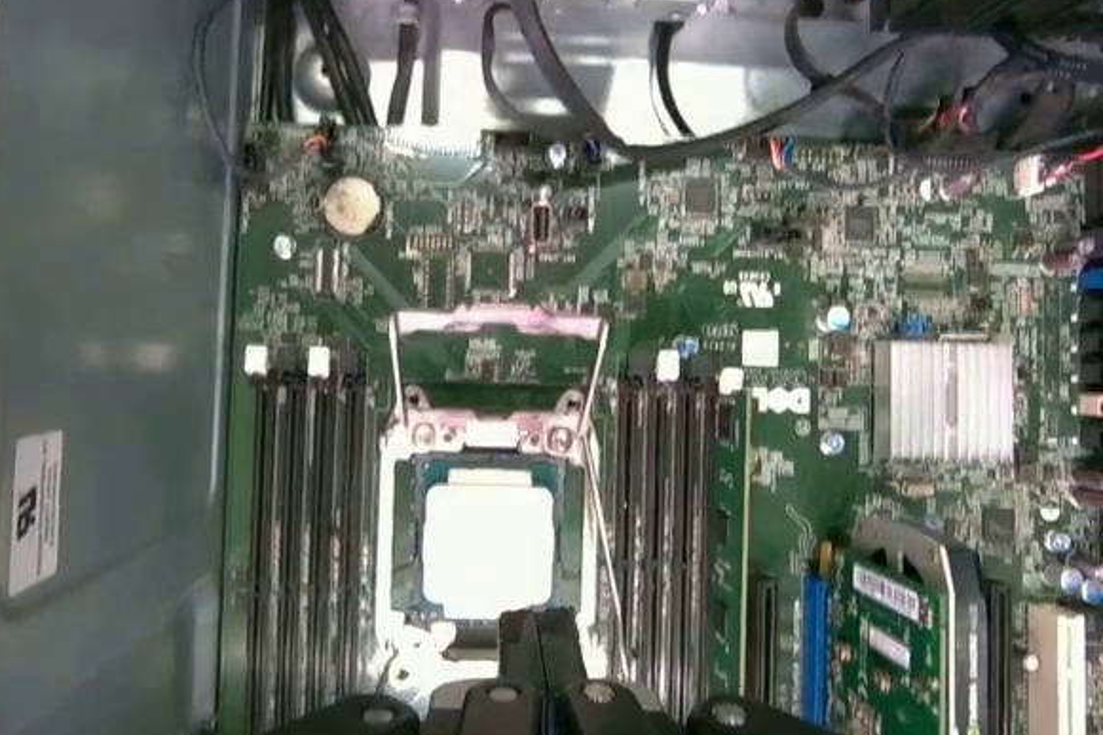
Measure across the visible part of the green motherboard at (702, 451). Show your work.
Physical span ≈ 29.9 cm
Opposite edges: (229, 432), (1069, 466)
Apparent span = √((1069 - 229)² + (466 - 432)²) = 841 px
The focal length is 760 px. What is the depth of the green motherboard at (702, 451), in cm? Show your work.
Distance = focal length × physical span / apparent span = 760 × 29.9 / 841 = 27.0 cm
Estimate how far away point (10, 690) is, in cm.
14.4
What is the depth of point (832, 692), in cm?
24.7
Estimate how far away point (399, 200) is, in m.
0.266
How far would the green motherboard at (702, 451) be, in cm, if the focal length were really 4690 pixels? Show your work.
Distance = focal length × physical span / apparent span = 4690 × 29.9 / 841 = 166.7 cm
